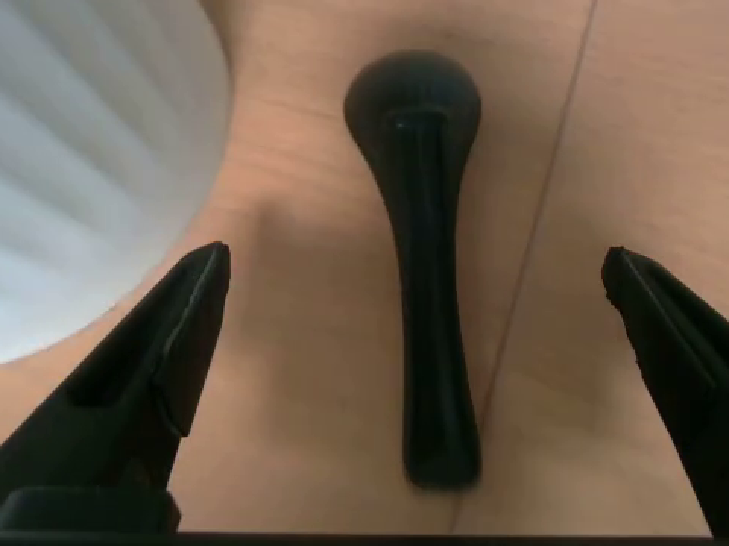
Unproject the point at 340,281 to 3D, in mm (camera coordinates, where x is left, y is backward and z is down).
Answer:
(7, -163, 3)

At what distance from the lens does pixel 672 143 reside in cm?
17.5

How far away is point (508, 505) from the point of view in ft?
0.46

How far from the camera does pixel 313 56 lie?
0.19m

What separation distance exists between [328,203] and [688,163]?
0.13 metres

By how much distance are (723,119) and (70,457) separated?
0.22 m

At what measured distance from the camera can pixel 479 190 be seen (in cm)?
17.2

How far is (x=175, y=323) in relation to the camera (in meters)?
0.09

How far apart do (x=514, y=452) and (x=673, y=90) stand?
14.7 centimetres

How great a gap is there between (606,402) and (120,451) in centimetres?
13.3

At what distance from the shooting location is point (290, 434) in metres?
0.15

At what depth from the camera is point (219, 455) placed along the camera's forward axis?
0.15 m

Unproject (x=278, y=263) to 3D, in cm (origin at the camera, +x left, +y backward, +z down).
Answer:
(2.8, -16.6, -0.3)

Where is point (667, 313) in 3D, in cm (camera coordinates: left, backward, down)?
(-6.0, -9.6, 0.8)

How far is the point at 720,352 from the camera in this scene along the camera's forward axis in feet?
0.28

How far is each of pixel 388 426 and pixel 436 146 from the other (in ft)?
0.28

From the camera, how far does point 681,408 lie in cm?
9.0

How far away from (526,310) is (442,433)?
0.05 meters
